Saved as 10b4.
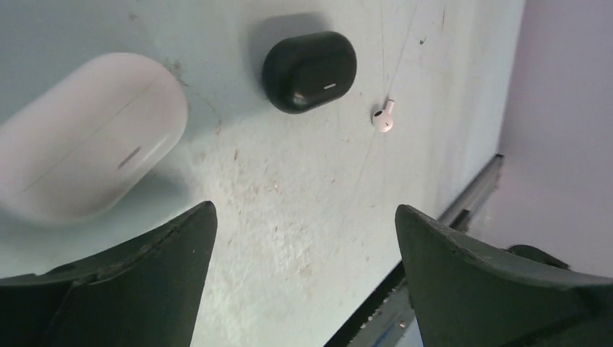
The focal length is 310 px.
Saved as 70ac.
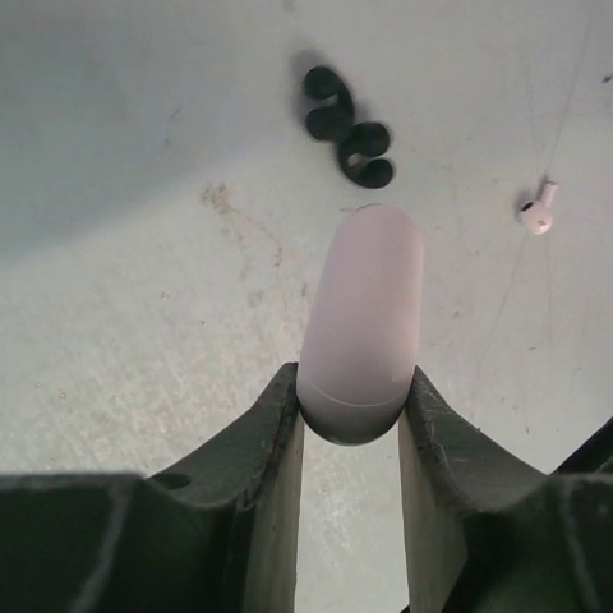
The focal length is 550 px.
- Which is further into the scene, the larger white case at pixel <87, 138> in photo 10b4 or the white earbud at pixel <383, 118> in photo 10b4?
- The white earbud.
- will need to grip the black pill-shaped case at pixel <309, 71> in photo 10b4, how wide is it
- The black pill-shaped case at pixel <309, 71> in photo 10b4: about 1.5in.
